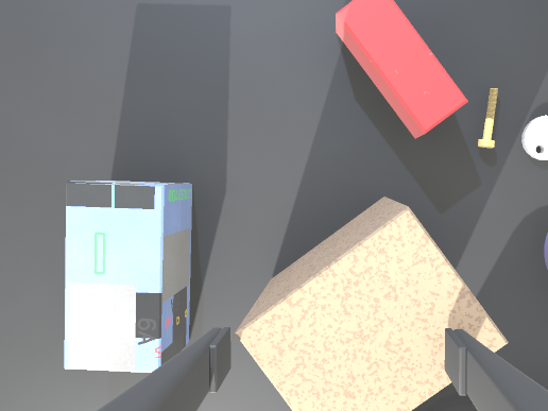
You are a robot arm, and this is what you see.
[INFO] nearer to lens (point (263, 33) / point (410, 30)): point (410, 30)
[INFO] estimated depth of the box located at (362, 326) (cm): 15
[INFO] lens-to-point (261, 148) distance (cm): 24
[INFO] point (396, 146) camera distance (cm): 23
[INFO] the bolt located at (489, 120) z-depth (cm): 22
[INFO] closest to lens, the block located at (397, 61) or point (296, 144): block located at (397, 61)
